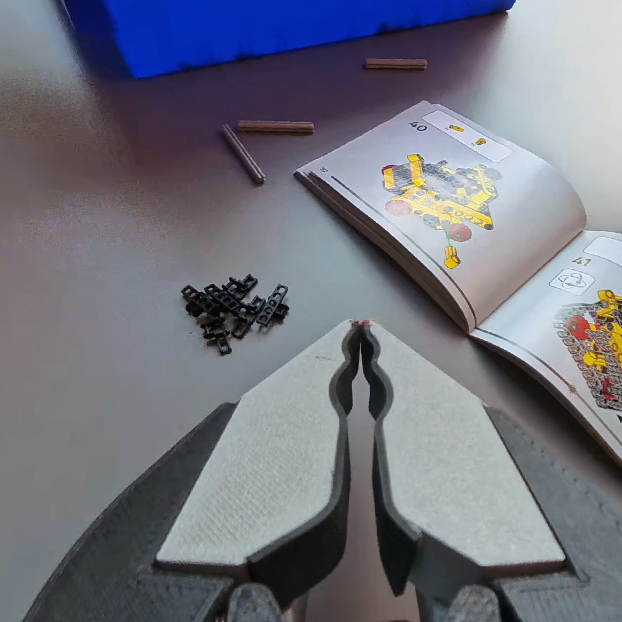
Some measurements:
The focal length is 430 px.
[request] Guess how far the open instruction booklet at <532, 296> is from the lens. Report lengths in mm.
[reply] I'd say 195 mm.
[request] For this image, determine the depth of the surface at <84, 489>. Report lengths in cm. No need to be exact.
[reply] Roughly 15 cm.
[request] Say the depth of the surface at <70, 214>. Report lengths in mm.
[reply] Estimated at 215 mm.
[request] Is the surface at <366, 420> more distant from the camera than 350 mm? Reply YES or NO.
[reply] NO
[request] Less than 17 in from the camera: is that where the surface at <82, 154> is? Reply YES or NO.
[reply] YES
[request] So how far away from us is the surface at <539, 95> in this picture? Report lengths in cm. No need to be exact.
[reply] Its depth is about 28 cm.
